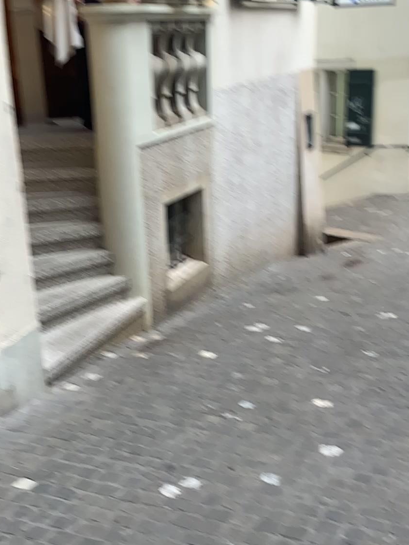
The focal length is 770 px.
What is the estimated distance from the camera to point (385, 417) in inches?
163

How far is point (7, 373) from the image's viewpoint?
4339 mm

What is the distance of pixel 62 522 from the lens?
2.90 meters

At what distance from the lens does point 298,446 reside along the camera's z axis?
3730mm

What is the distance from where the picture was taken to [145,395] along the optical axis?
434 centimetres

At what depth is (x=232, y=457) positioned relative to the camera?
357 cm

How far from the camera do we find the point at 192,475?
11.0 ft
